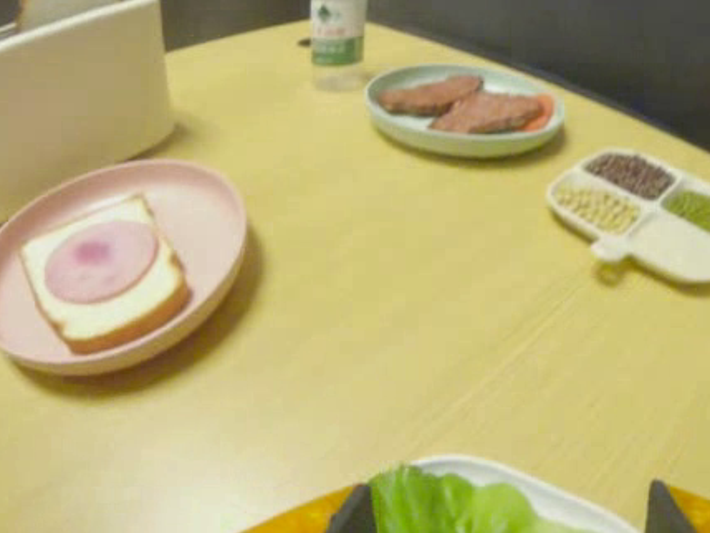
Compare the depth of the point at x=654, y=252 and the point at x=103, y=206. Which is farther?
a) the point at x=654, y=252 b) the point at x=103, y=206
b
What's the camera depth reading for the point at x=206, y=527?
a) 12.3 centimeters b) 22.8 centimeters c) 42.2 centimeters d) 78.0 centimeters
b
Tell me the distance from the camera to the point at x=682, y=282.
a) 243.3 centimeters b) 65.4 centimeters c) 126.2 centimeters d) 33.9 centimeters
d
